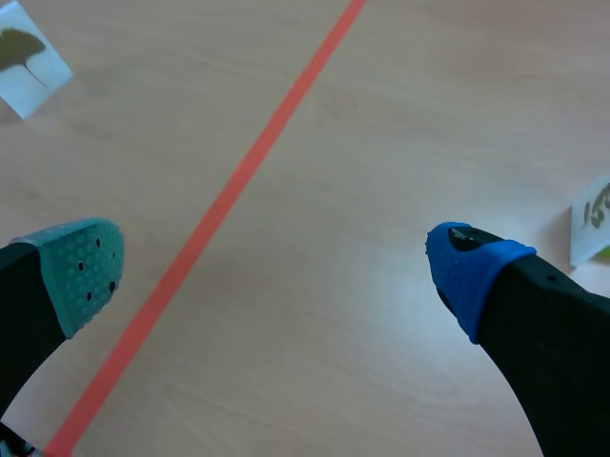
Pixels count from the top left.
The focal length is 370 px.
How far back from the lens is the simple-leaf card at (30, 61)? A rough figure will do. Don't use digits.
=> forty-four centimetres
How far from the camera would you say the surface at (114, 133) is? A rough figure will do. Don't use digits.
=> forty-four centimetres
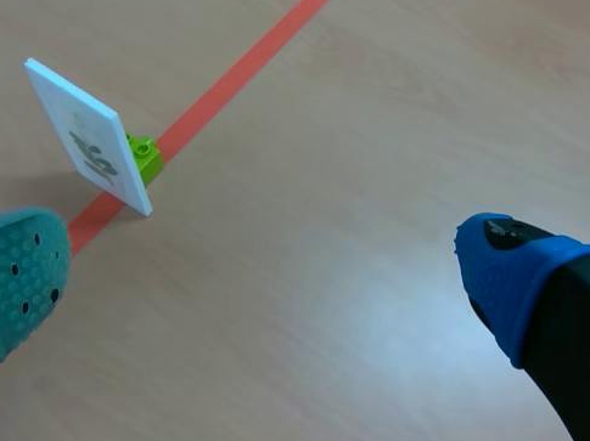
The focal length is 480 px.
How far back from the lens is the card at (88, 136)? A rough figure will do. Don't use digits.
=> twenty-eight centimetres
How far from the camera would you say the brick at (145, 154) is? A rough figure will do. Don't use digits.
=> thirty-two centimetres
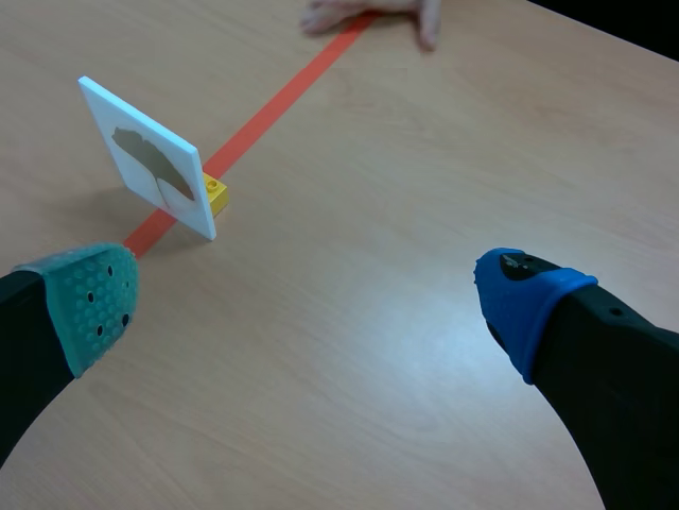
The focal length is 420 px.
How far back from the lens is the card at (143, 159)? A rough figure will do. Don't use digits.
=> twenty-eight centimetres
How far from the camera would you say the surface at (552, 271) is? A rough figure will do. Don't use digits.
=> nine centimetres
